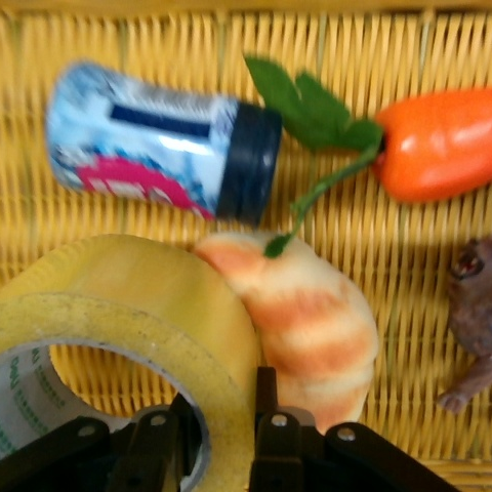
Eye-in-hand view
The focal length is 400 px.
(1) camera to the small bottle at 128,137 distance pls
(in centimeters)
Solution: The small bottle at 128,137 is at a depth of 13 cm.
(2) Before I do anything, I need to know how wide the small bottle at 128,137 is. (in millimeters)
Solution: The breadth of the small bottle at 128,137 is about 40 mm.
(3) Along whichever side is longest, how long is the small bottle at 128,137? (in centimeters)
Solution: A ruler laid along the small bottle at 128,137 would read about 8 cm.
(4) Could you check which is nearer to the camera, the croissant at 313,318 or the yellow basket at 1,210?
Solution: Between the yellow basket at 1,210 and the croissant at 313,318, the nearer to the camera turns out to be the croissant.
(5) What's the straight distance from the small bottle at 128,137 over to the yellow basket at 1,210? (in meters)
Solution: The distance from the small bottle at 128,137 to the yellow basket at 1,210 is 0.10 m.
